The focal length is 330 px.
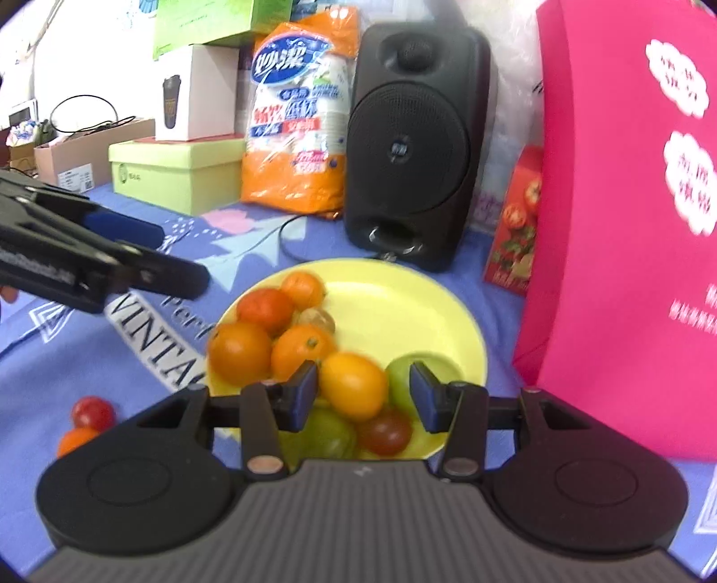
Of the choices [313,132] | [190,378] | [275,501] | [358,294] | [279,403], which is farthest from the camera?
[313,132]

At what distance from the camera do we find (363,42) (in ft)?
0.910

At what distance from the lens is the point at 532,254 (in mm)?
290

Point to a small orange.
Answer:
(75, 440)

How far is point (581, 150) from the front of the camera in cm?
16.4

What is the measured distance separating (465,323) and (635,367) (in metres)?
0.138

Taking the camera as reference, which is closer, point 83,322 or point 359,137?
point 83,322

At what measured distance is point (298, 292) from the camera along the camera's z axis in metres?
0.264

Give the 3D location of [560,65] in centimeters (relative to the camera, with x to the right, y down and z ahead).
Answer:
(16.1, -17.8, 18.8)

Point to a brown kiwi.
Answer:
(318,321)

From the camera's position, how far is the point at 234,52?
17.33 inches

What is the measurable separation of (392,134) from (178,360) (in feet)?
0.904

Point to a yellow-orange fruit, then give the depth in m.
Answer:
[353, 390], 0.159 m

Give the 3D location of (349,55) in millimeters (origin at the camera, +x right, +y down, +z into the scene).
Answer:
(-15, -314, 377)

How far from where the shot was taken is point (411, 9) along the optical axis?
1.081 feet

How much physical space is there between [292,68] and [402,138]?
0.211 meters

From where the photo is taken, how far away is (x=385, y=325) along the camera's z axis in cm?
27.2

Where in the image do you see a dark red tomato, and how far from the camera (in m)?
(385, 432), 0.172 m

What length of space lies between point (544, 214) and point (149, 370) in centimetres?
32.9

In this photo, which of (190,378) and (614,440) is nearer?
(614,440)

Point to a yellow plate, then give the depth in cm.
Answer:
(403, 305), 29.1 cm

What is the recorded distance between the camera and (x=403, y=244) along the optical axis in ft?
1.135
